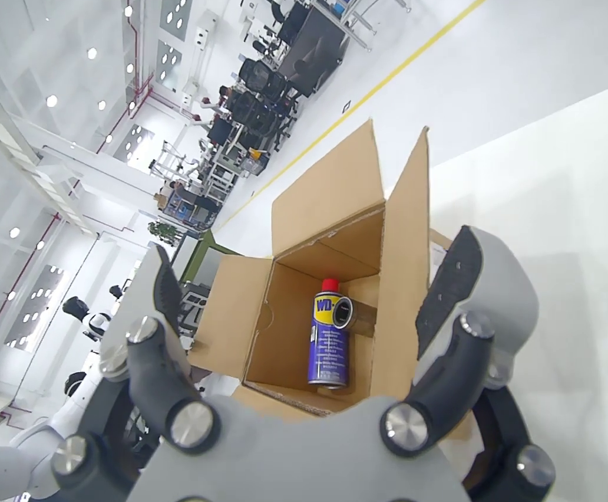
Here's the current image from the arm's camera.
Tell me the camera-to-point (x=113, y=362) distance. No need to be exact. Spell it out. Seventy-six millimetres
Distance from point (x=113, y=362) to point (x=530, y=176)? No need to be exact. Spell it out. Four hundred fifty millimetres
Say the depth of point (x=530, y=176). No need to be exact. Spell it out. Three hundred thirty-six millimetres
